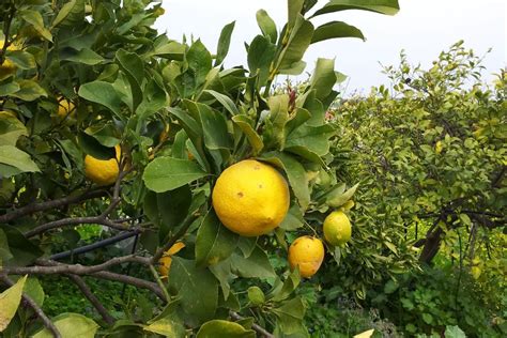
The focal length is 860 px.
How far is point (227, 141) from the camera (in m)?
0.927
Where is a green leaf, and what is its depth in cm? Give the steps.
Position in the image: (170, 173)
Endpoints: (142, 178), (205, 172)
Size in the image = √((205 - 142)² + (178 - 172)²) = 63 px
True size ≈ 6.7 cm
Distance = focal length · true size / size in the image = 860 · 6.7 / 63 = 91.5 cm
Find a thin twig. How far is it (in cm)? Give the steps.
Position in the image: (72, 266)
Endpoints: (3, 272), (149, 260)
Size in the image = √((149 - 3)² + (272 - 260)²) = 146 px
True size ≈ 18.3 cm
Distance = focal length · true size / size in the image = 860 · 18.3 / 146 = 107.8 cm
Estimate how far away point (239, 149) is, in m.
0.932
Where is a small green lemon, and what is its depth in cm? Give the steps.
Position in the image: (337, 228)
Endpoints: (337, 211), (337, 244)
Size in the image = 244 - 211 = 33 px
True size ≈ 5.8 cm
Distance = focal length · true size / size in the image = 860 · 5.8 / 33 = 151.2 cm
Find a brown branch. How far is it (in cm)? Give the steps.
Position in the image: (111, 277)
Endpoints: (37, 261), (163, 293)
Size in the image = √((163 - 37)² + (293 - 261)²) = 130 px
True size ≈ 15.9 cm
Distance = focal length · true size / size in the image = 860 · 15.9 / 130 = 105.2 cm
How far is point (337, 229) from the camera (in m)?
1.494
